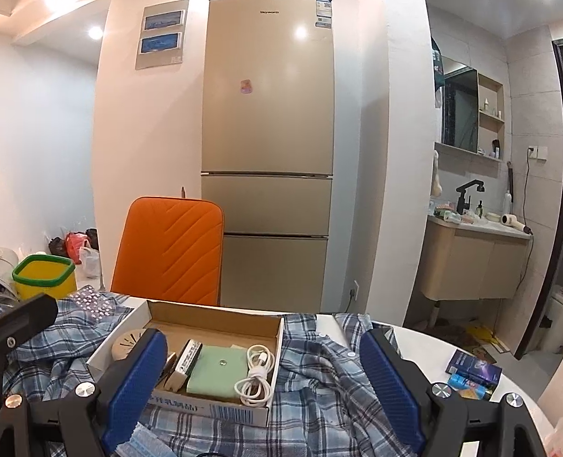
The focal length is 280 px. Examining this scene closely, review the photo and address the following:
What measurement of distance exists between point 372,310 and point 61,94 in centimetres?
360.3

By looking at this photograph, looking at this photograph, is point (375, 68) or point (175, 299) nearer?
point (175, 299)

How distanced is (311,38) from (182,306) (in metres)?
1.085

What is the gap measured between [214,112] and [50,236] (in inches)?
106.99

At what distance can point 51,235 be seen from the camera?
7.833ft

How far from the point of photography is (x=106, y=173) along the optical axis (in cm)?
156.3

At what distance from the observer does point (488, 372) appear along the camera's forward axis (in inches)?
12.26

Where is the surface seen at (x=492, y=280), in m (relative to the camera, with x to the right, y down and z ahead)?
(1.216, 0.262, 1.265)

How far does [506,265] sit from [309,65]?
1.469 meters

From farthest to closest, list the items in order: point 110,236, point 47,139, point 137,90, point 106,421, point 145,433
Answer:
point 47,139 > point 110,236 > point 137,90 > point 145,433 > point 106,421

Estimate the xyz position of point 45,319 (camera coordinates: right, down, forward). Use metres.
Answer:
(-0.121, 0.044, 0.101)

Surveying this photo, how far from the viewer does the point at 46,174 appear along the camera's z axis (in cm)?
221.9

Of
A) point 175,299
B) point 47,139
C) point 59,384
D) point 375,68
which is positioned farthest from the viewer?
point 47,139

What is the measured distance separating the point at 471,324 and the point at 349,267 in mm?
1171

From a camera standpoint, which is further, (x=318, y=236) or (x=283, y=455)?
(x=318, y=236)

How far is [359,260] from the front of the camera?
4.819 ft

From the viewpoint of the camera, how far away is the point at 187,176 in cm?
158.3

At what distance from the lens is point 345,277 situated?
1.714m

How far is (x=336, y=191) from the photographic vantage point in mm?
1627

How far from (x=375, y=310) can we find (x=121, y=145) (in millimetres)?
1763

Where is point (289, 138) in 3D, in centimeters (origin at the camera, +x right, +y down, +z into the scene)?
(3.3, -34.9, 105.1)

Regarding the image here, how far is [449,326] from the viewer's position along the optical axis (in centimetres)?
171.0

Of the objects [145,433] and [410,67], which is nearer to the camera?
[145,433]
